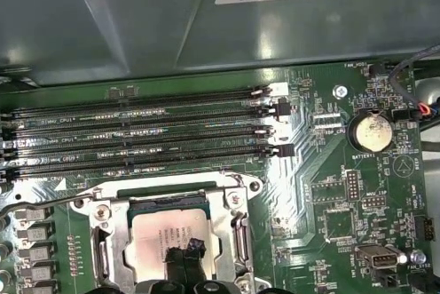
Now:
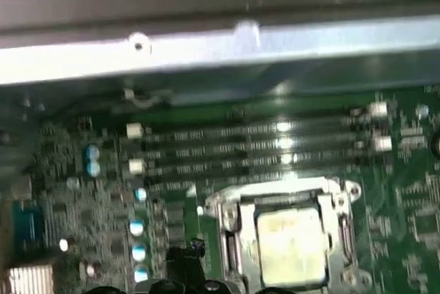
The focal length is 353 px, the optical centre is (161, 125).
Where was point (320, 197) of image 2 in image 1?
[210, 194]
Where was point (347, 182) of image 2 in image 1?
[245, 176]
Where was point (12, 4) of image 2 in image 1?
out of view
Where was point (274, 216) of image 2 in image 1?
[153, 216]
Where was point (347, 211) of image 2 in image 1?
[243, 210]
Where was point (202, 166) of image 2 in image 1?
[74, 157]
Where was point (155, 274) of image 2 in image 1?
[18, 281]
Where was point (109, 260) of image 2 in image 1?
out of view
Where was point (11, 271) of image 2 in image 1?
out of view
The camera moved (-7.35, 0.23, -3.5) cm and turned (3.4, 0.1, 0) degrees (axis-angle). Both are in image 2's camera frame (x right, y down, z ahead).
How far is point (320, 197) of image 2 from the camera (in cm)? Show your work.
Same point in image 1: (210, 194)
Lens distortion: small
Without the rotation = (210, 194) rotated by (-3.4, -0.1, 0) degrees = (210, 216)
Parallax in x = 210 - 320 = -110 px
Pixels from centre = 210 - 161 = 49 px
Depth = (focal length · move right - pixels from centre · move ahead) / parallax = (353 · (-7.35) - 49 · (-3.5)) / (-110) = (-2594.55 - (-171.5)) / (-110) = -2423.05 / (-110) = 22.0 cm
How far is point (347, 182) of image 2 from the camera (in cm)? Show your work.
Same point in image 1: (245, 176)
Lens distortion: small
Without the rotation = (245, 176) rotated by (-3.4, -0.1, 0) degrees = (245, 198)
Parallax in x = 245 - 347 = -102 px
Pixels from centre = 245 - 161 = 84 px
Depth = (focal length · move right - pixels from centre · move ahead) / parallax = (353 · (-7.35) - 84 · (-3.5)) / (-102) = (-2594.55 - (-294)) / (-102) = -2300.55 / (-102) = 22.6 cm
